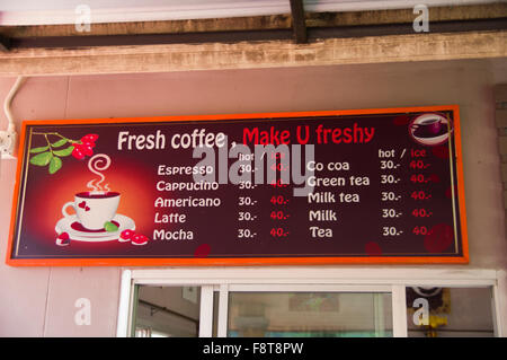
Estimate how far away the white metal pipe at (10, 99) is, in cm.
447.1
